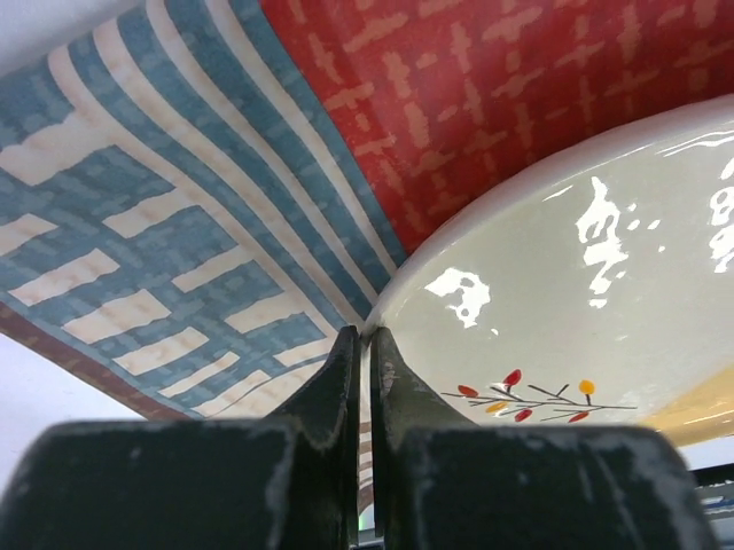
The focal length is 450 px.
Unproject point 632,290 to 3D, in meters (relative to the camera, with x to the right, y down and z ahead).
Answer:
(0.088, 0.002, 0.155)

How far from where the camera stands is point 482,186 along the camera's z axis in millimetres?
122

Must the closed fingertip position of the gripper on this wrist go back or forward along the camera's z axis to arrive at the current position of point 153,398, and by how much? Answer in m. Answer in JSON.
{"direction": "forward", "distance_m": 0.022}

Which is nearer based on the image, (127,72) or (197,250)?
(127,72)

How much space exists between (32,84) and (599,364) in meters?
0.203

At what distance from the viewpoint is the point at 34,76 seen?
82mm

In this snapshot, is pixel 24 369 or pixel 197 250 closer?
pixel 197 250

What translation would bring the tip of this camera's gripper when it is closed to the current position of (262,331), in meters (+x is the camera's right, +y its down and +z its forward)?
(-0.040, -0.003, 0.010)

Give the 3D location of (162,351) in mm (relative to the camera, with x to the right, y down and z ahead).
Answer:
(-76, 23, 154)

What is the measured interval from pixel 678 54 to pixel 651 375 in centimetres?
14.7

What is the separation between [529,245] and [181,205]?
98mm

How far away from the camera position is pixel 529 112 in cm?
10.6

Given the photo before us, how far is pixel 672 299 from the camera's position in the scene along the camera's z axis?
16.1 cm

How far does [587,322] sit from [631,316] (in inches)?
0.64

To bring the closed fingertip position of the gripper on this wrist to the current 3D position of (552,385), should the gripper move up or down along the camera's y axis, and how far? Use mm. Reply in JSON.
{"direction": "down", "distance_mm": 24}

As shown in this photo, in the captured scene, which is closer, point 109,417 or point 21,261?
point 21,261

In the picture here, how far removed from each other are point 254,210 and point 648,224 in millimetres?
114

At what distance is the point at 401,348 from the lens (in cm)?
15.8

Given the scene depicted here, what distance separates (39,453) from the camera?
0.033 metres

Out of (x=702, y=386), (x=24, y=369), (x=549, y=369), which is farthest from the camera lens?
(x=702, y=386)

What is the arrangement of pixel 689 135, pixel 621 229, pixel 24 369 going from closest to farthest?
pixel 689 135 → pixel 621 229 → pixel 24 369

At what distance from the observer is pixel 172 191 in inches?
4.28

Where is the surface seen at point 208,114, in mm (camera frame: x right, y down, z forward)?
(-36, -36, 93)

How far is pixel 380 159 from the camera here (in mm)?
111

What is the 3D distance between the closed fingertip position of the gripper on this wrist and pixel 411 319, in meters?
0.015

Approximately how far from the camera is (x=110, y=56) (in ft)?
0.264

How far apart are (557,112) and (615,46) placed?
1.7 centimetres
